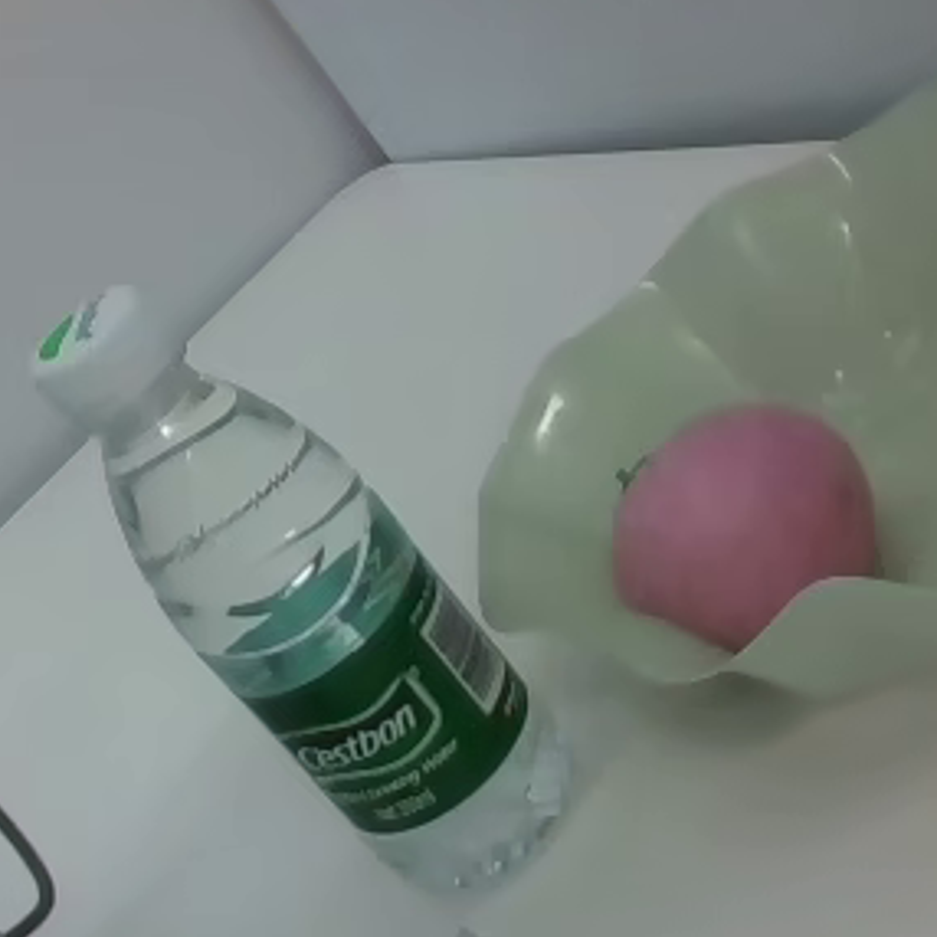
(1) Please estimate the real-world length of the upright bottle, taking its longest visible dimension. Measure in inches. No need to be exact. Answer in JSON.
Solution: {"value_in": 7}
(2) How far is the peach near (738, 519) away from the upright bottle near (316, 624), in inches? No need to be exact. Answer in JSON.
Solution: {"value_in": 4}
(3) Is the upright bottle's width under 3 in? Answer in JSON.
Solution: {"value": true}
